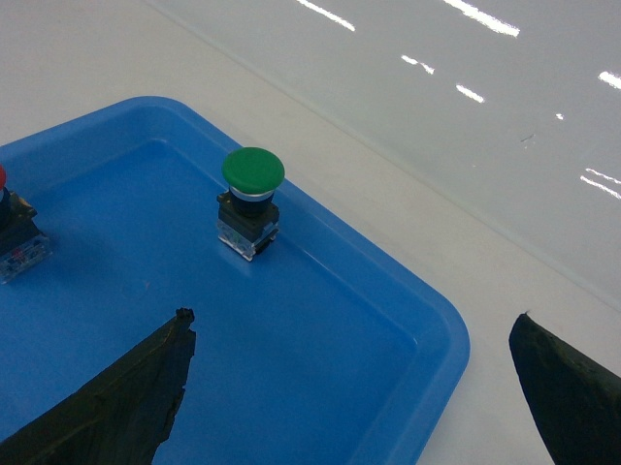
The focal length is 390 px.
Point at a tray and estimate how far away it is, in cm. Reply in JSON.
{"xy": [331, 358], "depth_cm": 25.6}
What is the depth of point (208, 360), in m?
0.238
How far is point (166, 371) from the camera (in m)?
0.084
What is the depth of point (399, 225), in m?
0.349
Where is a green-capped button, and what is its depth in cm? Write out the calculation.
Position in the image: (253, 170)
Endpoints: (222, 170), (283, 170)
Span in the image = 283 − 222 = 61 px
Physical span ≈ 3.6 cm
Distance = focal length × physical span ÷ span in the image = 390 × 3.6 ÷ 61 = 23.0 cm
